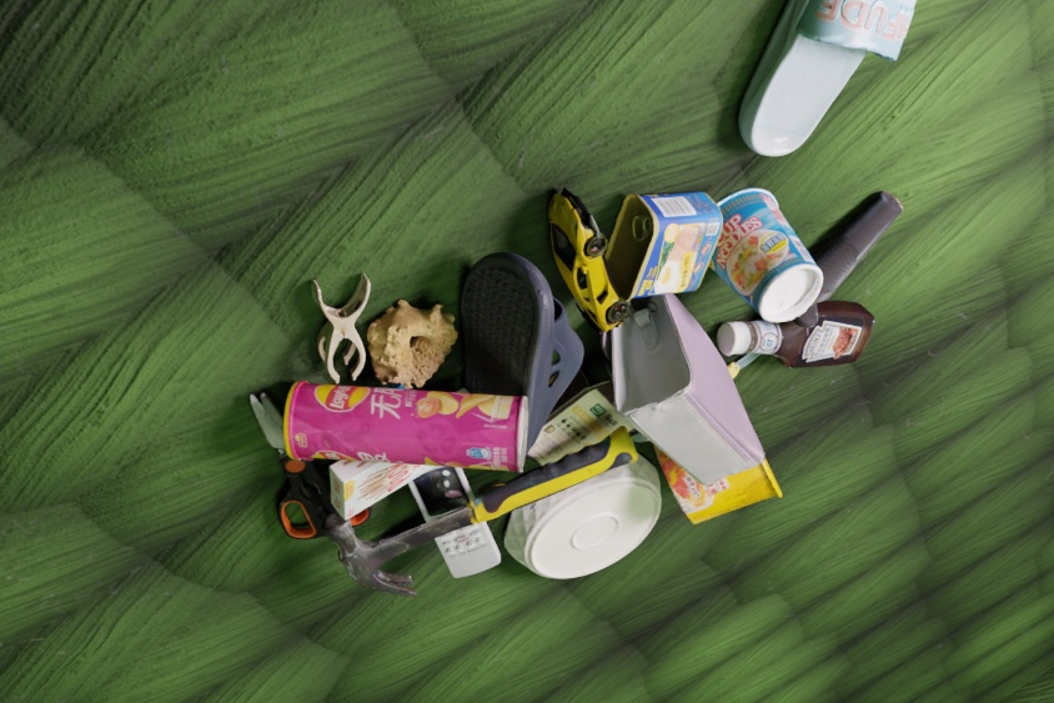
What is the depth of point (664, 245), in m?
1.06
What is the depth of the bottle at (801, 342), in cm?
129.2
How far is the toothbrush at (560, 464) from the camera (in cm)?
129.6
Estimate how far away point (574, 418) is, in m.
1.20
